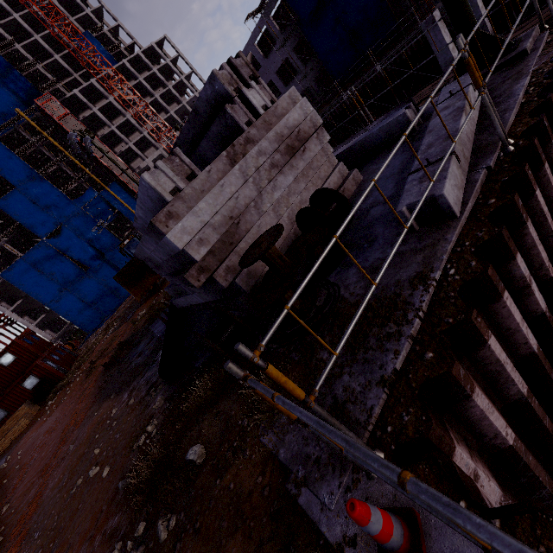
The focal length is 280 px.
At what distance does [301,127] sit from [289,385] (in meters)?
5.26

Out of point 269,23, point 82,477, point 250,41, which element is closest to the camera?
point 82,477

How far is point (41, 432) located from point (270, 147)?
17.1m

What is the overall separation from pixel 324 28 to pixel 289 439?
3654 cm

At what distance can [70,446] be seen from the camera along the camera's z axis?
24.7ft

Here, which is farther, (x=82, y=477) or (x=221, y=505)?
(x=82, y=477)

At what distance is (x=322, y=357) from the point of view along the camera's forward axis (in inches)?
123

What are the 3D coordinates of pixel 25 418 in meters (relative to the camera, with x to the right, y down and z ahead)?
(-16.26, 9.20, 17.91)

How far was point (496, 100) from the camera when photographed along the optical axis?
4430mm

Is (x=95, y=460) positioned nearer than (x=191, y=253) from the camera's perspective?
No

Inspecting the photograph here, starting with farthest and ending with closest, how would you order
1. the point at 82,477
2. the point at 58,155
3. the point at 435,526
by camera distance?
1. the point at 58,155
2. the point at 82,477
3. the point at 435,526

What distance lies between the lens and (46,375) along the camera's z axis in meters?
22.7

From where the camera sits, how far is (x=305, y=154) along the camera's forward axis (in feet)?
17.5

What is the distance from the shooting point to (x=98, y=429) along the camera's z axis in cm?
689

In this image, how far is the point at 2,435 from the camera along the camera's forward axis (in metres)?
18.3

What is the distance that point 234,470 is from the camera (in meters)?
2.83

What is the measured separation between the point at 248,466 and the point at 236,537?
1.77 feet

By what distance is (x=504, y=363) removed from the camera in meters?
2.48

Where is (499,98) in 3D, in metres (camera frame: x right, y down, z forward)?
(3.54, -2.82, 4.39)

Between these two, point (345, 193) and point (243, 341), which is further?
point (345, 193)

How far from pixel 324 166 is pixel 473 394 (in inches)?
205

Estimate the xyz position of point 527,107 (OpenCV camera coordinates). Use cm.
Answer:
(348, -234, 383)

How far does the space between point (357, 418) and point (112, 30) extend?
3408 inches
